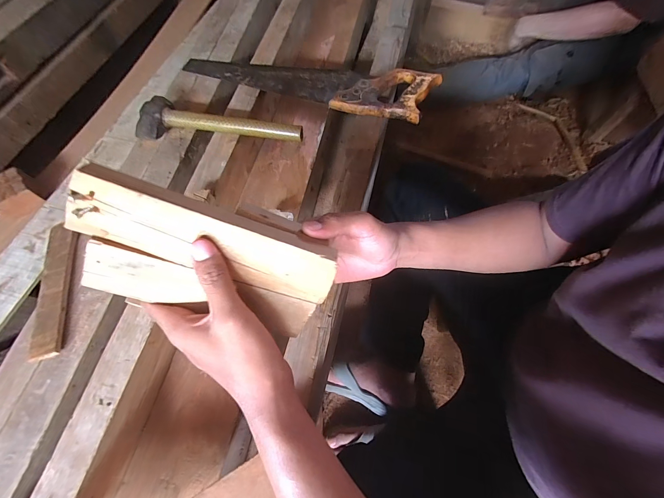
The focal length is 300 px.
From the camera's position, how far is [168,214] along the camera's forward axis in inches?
8.34

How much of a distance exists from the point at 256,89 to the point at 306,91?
0.330 feet

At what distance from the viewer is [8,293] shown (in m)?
0.567

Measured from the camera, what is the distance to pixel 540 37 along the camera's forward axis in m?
0.954

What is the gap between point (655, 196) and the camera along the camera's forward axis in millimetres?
229

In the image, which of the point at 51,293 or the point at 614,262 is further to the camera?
the point at 51,293

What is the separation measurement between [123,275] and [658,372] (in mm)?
373

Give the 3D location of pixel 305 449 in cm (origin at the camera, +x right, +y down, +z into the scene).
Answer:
(-2.0, 15.1, 22.2)

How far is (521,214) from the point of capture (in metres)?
0.369

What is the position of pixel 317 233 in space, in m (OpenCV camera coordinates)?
(-0.012, -0.013, 0.250)

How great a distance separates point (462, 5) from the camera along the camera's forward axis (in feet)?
3.726

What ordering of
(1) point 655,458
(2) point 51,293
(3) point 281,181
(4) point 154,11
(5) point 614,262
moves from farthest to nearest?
1. (4) point 154,11
2. (3) point 281,181
3. (2) point 51,293
4. (5) point 614,262
5. (1) point 655,458

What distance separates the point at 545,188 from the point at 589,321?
0.845 m

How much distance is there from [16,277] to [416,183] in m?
0.996

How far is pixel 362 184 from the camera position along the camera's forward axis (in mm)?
493

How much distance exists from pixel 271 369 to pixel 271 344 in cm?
2.0

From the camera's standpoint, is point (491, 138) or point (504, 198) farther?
point (491, 138)

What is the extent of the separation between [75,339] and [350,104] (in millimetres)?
556

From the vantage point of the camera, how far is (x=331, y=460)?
0.782ft

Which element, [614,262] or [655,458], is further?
[614,262]

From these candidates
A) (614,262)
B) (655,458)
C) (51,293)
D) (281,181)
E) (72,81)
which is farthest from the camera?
(72,81)

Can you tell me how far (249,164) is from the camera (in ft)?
1.960

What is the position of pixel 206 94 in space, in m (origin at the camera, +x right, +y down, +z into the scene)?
(-0.250, -0.307, 0.585)
